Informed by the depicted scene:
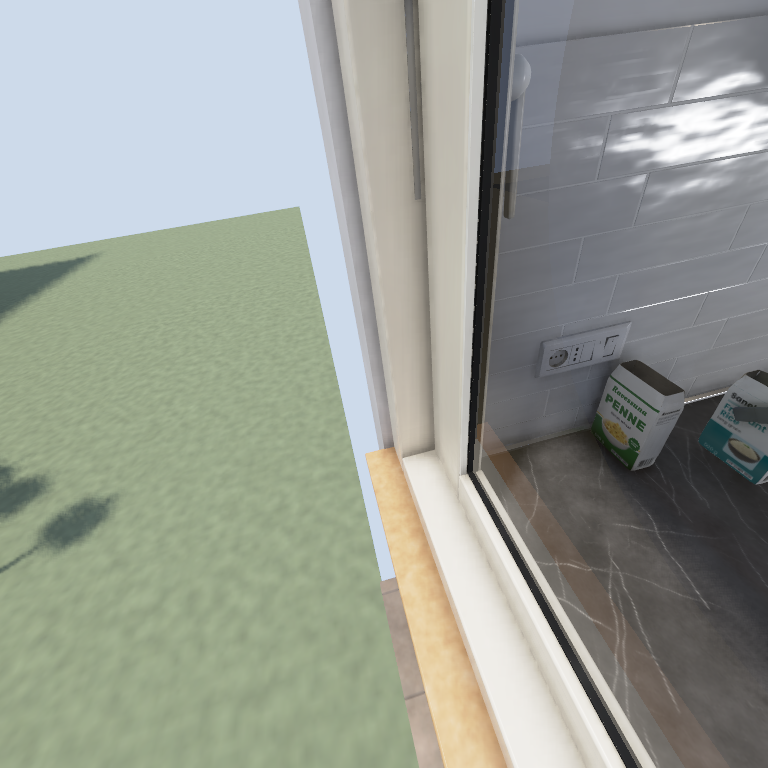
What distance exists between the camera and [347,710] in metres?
3.556

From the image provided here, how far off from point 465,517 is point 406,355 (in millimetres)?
253

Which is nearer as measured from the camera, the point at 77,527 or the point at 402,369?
the point at 402,369

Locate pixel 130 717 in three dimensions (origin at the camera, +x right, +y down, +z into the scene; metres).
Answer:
(-2.689, 3.538, 3.709)

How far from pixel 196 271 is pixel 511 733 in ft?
62.695

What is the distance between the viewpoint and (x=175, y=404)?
8108mm

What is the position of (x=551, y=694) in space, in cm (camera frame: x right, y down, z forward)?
(16.9, 31.3, 35.2)

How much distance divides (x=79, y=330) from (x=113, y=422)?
698.8cm

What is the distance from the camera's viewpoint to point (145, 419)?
25.547 feet

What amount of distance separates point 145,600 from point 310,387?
4633mm

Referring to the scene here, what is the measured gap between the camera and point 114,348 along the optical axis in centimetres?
1082.2

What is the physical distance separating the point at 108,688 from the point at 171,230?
92.616 feet

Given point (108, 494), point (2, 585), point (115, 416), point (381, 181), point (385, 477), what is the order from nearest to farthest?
point (381, 181)
point (385, 477)
point (2, 585)
point (108, 494)
point (115, 416)

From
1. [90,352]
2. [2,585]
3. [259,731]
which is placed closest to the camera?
[259,731]

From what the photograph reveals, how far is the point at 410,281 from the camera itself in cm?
43.2

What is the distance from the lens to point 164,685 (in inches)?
153.38

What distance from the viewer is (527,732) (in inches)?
13.12

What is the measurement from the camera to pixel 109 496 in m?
6.146

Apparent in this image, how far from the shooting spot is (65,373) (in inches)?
389.93

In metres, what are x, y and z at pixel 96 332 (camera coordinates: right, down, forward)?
(-9.844, -1.763, 11.971)

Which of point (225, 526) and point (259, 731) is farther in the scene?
point (225, 526)

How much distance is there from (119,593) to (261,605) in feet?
6.820

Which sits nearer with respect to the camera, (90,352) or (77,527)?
(77,527)
